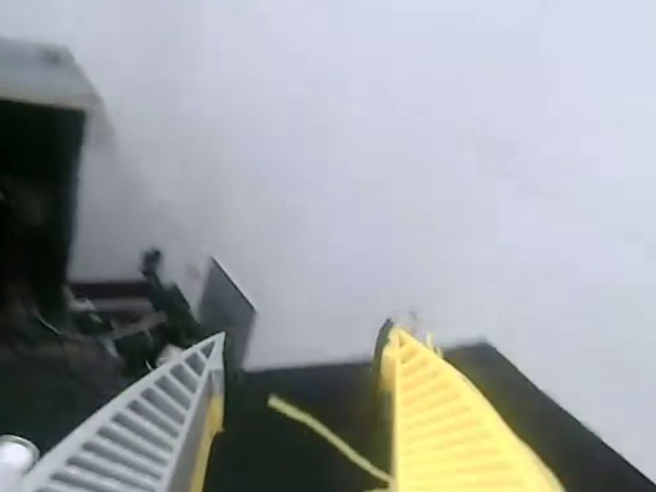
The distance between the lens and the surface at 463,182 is 87 cm.
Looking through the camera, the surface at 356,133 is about 105 cm away.
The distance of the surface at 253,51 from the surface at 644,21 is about 85 cm.
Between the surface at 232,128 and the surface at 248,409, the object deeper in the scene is the surface at 232,128.
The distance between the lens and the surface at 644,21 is 65 cm.
